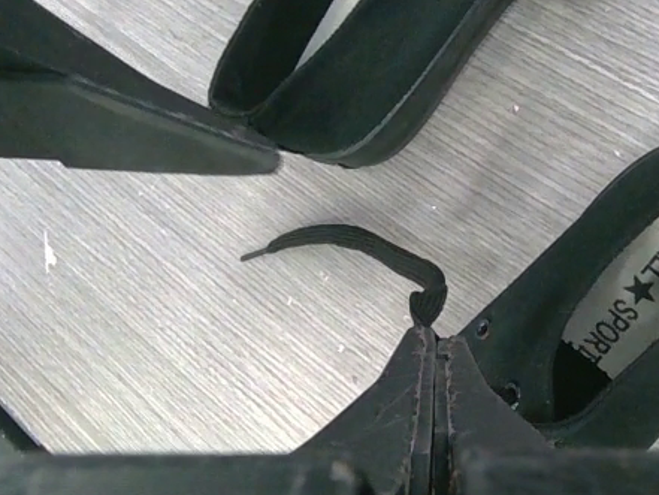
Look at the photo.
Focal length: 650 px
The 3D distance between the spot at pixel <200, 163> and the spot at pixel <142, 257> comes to 18.8 cm.
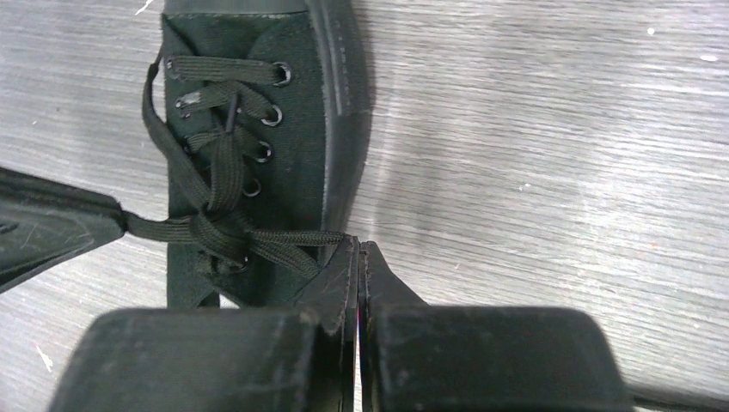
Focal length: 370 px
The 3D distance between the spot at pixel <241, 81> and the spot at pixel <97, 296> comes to 21.8 cm.
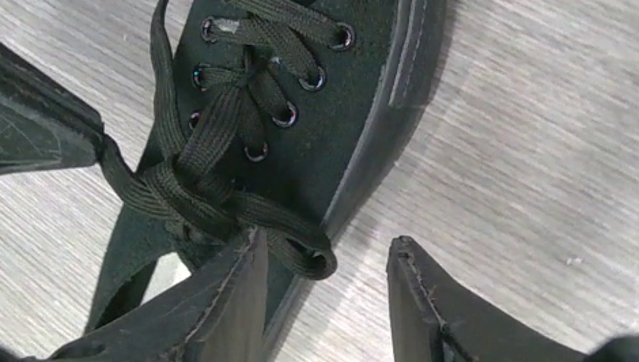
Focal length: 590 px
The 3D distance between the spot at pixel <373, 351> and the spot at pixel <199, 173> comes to 10.7 cm.
